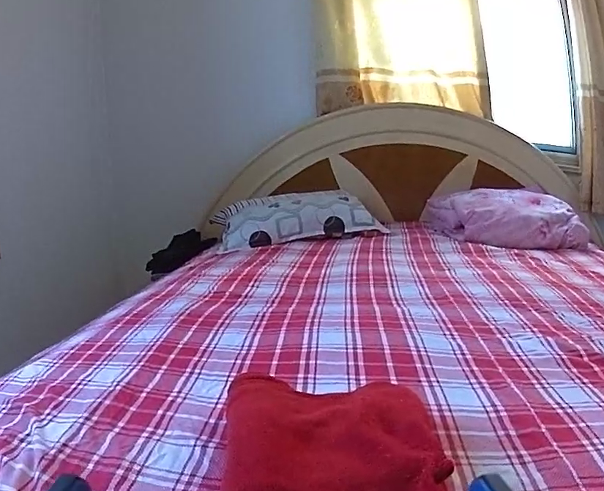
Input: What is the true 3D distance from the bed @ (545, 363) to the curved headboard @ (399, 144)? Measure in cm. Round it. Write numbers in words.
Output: one hundred forty-eight centimetres
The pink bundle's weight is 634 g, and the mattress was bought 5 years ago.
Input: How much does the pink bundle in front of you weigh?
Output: 634 g
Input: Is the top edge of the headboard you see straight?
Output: No, the top edge of the headboard is curved in an arch.
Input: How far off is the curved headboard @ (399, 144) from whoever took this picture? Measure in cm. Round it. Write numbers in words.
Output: one hundred ninety-four centimetres
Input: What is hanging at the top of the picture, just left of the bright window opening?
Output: A yellowish curtain
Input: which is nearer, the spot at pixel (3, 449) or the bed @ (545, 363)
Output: the spot at pixel (3, 449)
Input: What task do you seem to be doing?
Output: Probably folding a red cloth item
